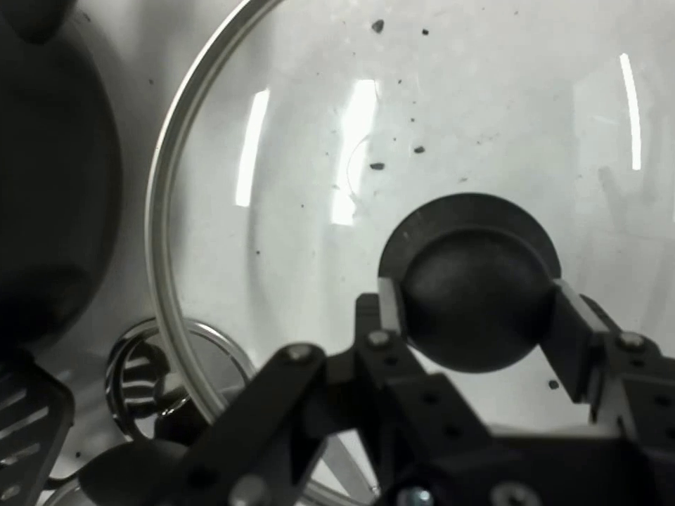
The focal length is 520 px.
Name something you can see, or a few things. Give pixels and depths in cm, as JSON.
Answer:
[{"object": "slotted black spatula", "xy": [15, 429], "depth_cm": 29.5}]

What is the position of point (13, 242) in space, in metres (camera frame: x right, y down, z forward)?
(-0.127, -0.004, 0.214)

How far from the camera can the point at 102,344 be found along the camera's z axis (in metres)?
0.325

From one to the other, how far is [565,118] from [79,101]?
227mm

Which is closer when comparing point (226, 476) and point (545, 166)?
point (226, 476)

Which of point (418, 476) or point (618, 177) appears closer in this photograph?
point (418, 476)

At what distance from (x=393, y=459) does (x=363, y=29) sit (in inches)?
8.33

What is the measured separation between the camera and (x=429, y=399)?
0.095 metres

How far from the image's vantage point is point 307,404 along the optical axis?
0.107m

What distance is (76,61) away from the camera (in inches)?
9.98

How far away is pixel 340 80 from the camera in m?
0.260

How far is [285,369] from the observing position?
11.3 centimetres

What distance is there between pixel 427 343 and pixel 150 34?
0.223 m

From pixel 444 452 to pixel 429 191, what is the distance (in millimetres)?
191

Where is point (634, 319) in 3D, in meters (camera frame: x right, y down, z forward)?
(0.144, 0.032, 0.240)

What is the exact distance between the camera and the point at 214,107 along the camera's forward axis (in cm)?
27.7

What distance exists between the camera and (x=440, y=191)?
25.9cm

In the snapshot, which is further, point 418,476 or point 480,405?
point 480,405
